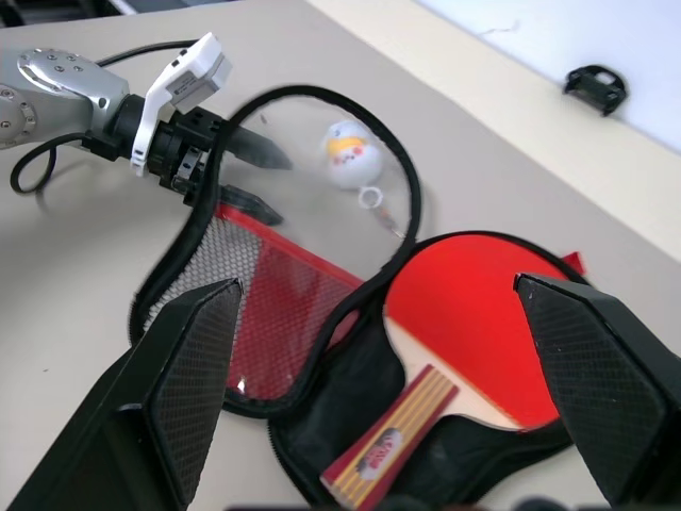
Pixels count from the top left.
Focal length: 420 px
When the spot at pixel (x=594, y=422) and the white-yellow charm at (x=351, y=154) are compared by distance to the camera, the closer is the spot at pixel (x=594, y=422).
In the real scene, the white-yellow charm at (x=351, y=154) and the spot at pixel (x=437, y=395) are separated by 256 millimeters, point to point.
From the camera's viewpoint, the farther of the spot at pixel (x=190, y=133) and the spot at pixel (x=437, y=395) is the spot at pixel (x=190, y=133).
Judging by eye, the spot at pixel (x=351, y=244) is 360 millimeters from the camera.
The spot at pixel (x=592, y=341) and the spot at pixel (x=152, y=398) are 75 millimeters apart.
Judging by eye, the spot at pixel (x=162, y=404) is 64 millimeters from the camera.
